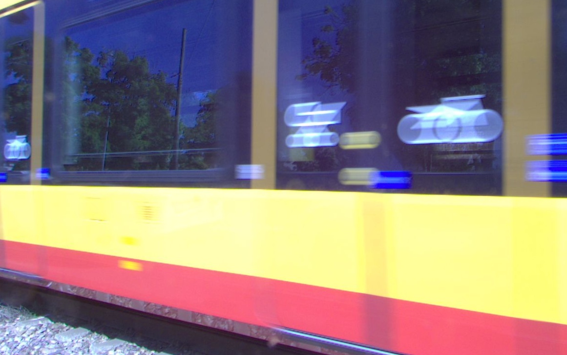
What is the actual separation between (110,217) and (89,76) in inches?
189

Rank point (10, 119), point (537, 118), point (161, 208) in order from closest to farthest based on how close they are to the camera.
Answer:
1. point (537, 118)
2. point (161, 208)
3. point (10, 119)

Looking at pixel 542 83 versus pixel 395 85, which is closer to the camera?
pixel 542 83

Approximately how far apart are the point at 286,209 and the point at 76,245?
2.23 meters

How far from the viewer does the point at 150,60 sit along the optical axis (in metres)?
3.57

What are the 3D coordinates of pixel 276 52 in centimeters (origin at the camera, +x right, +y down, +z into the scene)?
(-6, -139, 560)

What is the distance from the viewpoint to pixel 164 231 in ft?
11.1

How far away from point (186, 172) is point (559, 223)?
2216mm

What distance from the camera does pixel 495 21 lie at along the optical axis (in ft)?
6.55

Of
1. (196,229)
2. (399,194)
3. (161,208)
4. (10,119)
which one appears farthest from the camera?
(10,119)

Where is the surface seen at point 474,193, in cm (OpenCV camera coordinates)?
(86, 7, 205)

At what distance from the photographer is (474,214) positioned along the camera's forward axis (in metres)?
2.05

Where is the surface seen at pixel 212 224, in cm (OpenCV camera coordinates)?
(-44, 28, 312)

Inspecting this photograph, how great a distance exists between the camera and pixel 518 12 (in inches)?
75.2

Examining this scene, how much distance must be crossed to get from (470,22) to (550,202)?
0.85m

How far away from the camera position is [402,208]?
2280mm

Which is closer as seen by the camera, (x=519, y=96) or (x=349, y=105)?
(x=519, y=96)

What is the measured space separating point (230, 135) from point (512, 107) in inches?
64.3

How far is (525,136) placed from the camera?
74.3 inches

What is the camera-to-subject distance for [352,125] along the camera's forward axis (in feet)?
8.15

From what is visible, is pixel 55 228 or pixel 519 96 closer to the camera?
pixel 519 96

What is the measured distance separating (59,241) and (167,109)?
1.60 meters

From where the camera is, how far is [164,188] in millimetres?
3359
